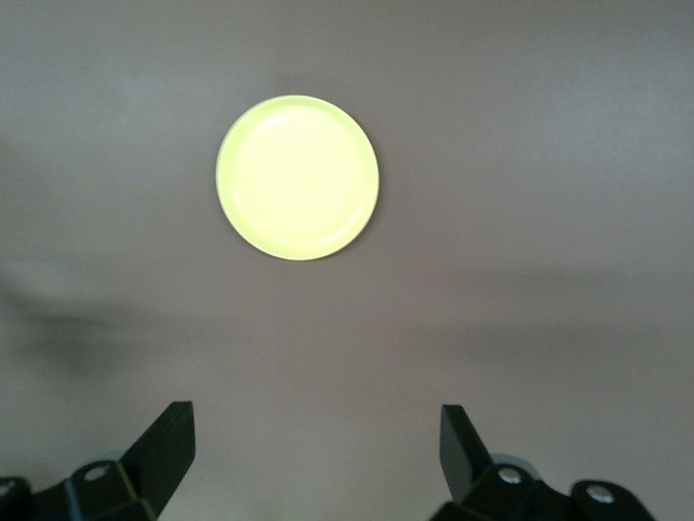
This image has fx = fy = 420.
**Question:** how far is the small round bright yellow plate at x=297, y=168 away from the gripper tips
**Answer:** About 14.6 inches

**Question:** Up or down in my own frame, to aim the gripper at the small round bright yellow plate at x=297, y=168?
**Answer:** Up

